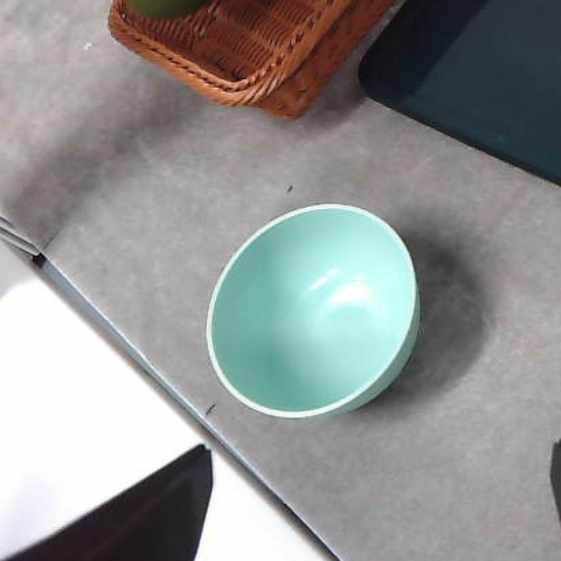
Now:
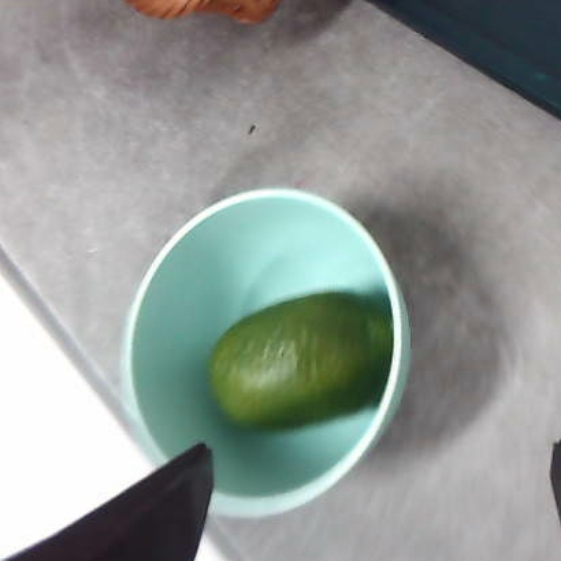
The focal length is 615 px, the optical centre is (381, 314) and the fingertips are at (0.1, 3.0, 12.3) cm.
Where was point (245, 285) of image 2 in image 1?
[290, 292]
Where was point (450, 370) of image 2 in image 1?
[447, 336]
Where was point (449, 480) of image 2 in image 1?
[451, 414]
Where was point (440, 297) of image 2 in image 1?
[437, 288]
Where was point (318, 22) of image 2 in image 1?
[339, 116]
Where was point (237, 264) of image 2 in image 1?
[284, 275]
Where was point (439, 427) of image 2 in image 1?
[441, 378]
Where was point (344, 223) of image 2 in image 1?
[373, 224]
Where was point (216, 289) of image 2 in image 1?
[269, 297]
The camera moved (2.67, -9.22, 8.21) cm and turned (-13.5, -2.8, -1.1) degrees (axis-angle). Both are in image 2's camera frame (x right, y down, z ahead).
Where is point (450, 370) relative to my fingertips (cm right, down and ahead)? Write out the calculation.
Match in image 1: (447, 336)
Lens distortion: small
With the camera's turn undone = (447, 336) rotated by (13.5, 2.8, 1.1) degrees = (480, 191)
Disparity in y = 191 - 370 = -179 px
Pixels from centre = 191 - 314 = -123 px
Depth = (focal length × move down - pixels from centre × move ahead) / disparity = (615 × (-9.22) - (-123) × 8.21) / (-179) = (-5670.3 - (-1009.83)) / (-179) = -4660.47 / (-179) = 26.0 cm
Right of the camera = (x - centre x) × depth / focal length = (450 - 381) × 26.0 / 615 = 2.9 cm
Down from the camera = (y - centre y) × depth / focal length = (370 - 314) × 26.0 / 615 = 2.4 cm
Offset = (right, down, depth) - fingertips = (2.9, 2.4, 26.0) - (0.1, 3.0, 12.3) = (2.8, -0.6, 13.7) cm
Between the fingers? no
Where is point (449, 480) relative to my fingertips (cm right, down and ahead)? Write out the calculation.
Match in image 1: (451, 414)
Lens distortion: small
With the camera's turn undone = (451, 414) rotated by (13.5, 2.8, 1.1) degrees = (480, 270)
Disparity in y = 270 - 480 = -210 px
Pixels from centre = 270 - 314 = -44 px
Depth = (focal length × move down - pixels from centre × move ahead) / disparity = (615 × (-9.22) - (-44) × 8.21) / (-210) = (-5670.3 - (-361.24)) / (-210) = -5309.06 / (-210) = 25.3 cm
Right of the camera = (x - centre x) × depth / focal length = (449 - 381) × 25.3 / 615 = 2.8 cm
Down from the camera = (y - centre y) × depth / focal length = (480 - 314) × 25.3 / 615 = 6.8 cm
Offset = (right, down, depth) - fingertips = (2.8, 6.8, 25.3) - (0.1, 3.0, 12.3) = (2.7, 3.8, 13.0) cm
Between the fingers? no
